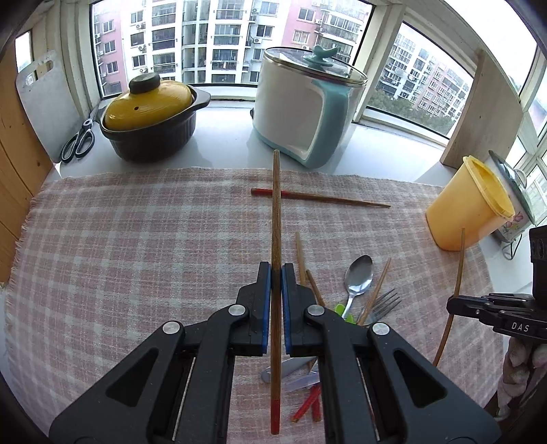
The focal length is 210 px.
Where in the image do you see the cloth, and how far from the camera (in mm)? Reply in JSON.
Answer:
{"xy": [137, 256], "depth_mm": 199}

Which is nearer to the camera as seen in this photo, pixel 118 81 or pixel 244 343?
pixel 244 343

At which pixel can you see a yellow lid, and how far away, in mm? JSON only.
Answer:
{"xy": [150, 120], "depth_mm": 218}

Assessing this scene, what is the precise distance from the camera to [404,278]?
24.0cm

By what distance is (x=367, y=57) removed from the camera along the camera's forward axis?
33.8 cm

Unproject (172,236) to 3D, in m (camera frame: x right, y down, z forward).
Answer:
(-0.117, 0.024, 0.221)

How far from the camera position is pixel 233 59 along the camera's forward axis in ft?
1.203

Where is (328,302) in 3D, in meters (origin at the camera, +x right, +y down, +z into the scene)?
(0.059, 0.094, 0.211)

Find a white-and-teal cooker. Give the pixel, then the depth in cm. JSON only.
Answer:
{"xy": [308, 102], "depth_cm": 24.1}

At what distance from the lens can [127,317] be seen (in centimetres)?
15.9

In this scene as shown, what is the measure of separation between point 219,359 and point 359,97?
0.351 metres

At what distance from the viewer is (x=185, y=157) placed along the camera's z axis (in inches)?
11.76

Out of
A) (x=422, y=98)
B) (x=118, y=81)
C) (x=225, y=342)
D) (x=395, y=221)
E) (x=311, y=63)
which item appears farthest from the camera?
(x=422, y=98)

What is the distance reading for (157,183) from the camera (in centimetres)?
25.7

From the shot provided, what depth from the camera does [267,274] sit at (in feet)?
0.346

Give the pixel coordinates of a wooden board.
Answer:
(485, 113)

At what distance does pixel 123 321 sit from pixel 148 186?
17.9 cm

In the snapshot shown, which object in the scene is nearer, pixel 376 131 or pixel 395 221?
pixel 395 221

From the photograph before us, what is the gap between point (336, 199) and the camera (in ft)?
0.949

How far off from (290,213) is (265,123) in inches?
5.92

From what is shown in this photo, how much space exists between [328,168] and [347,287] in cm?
19.7

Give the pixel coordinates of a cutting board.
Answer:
[44,102]
